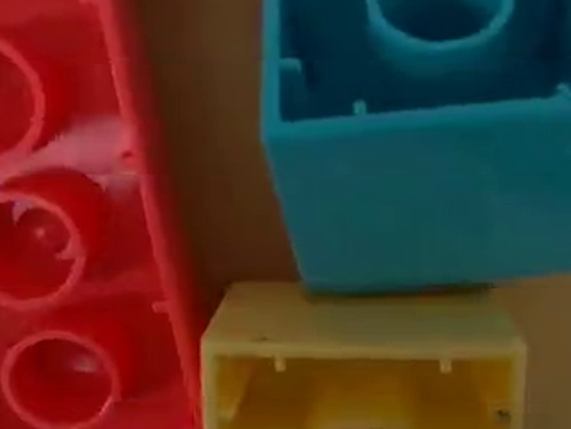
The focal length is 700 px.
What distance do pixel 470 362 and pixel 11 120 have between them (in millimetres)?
60

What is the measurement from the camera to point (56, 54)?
0.084m

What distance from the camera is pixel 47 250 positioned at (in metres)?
0.092

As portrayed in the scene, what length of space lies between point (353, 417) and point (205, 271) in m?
0.033

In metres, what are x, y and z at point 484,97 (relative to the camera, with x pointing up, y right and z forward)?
(0.012, 0.020, 0.067)

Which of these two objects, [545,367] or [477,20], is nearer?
[477,20]

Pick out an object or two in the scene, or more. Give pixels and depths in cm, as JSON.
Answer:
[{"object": "yellow block", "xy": [363, 324], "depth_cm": 7.5}]

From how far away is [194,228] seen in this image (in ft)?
0.303

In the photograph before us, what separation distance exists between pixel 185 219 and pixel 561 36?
51 millimetres

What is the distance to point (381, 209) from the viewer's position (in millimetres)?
66

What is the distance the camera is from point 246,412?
0.075m

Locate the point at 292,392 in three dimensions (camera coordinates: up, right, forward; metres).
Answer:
(-0.019, 0.001, 0.076)

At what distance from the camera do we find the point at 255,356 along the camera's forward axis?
7.6cm

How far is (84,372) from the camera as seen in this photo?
0.312 ft

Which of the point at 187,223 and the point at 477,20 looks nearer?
the point at 477,20

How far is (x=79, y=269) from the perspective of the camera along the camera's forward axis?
8.6 cm

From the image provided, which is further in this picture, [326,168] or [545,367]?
[545,367]

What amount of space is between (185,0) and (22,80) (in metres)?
0.021
